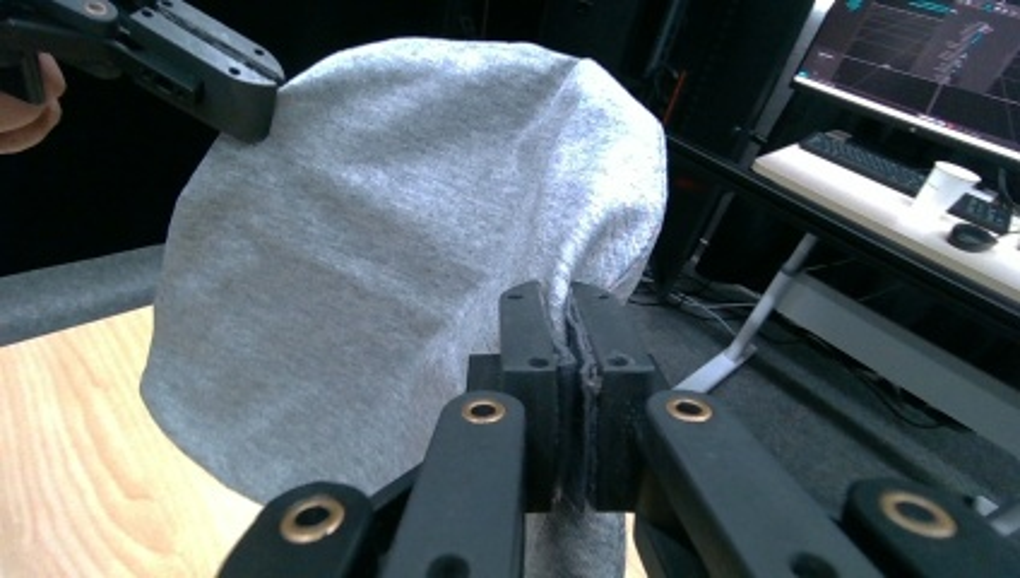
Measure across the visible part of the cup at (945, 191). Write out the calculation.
Actual span ≈ 9.9 cm
Edge pixels: (932, 214), (959, 167)
Span in the image = sqrt((959 - 932)^2 + (214 - 167)^2) = 54 px
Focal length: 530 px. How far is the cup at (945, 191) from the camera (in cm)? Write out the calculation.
Depth = focal length * actual span / span in the image = 530 * 9.9 / 54 = 97.2 cm
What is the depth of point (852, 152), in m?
1.216
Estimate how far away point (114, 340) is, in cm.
50.4
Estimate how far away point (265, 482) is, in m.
0.202
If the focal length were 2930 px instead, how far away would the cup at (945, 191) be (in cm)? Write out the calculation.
Depth = focal length * actual span / span in the image = 2930 * 9.9 / 54 = 537.2 cm
